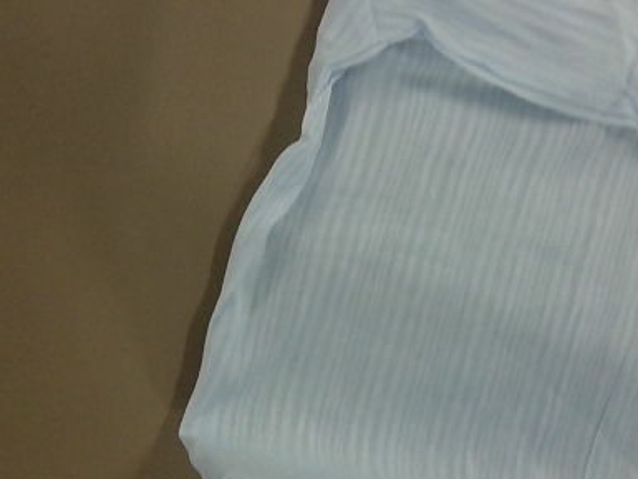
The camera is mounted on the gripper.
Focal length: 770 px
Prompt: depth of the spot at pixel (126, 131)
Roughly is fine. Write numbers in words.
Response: twenty-nine centimetres

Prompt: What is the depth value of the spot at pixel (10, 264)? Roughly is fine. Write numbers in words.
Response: twenty-eight centimetres

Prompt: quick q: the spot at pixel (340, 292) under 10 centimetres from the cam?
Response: no

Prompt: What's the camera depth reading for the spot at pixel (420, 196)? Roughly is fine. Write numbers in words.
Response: thirty-one centimetres

